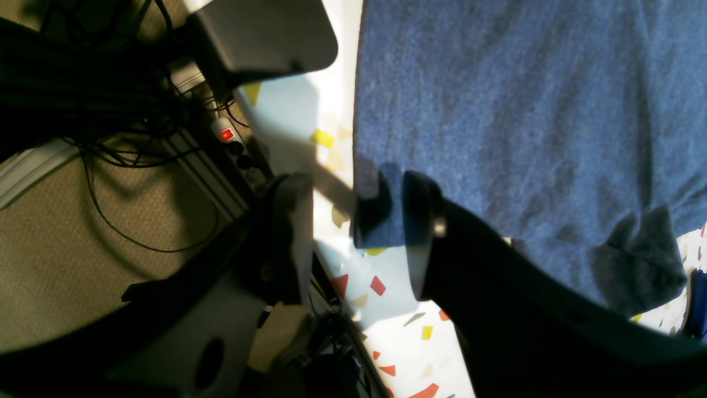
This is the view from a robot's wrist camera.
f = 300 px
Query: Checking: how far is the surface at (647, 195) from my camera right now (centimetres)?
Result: 16.5 centimetres
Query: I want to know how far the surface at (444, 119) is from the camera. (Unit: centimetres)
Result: 12.8 centimetres
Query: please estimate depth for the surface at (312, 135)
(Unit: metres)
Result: 0.114 metres
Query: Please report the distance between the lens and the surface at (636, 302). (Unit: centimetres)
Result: 17.9 centimetres
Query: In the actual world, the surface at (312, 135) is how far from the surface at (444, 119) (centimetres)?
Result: 5.7 centimetres
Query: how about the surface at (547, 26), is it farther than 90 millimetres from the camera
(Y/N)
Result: Y
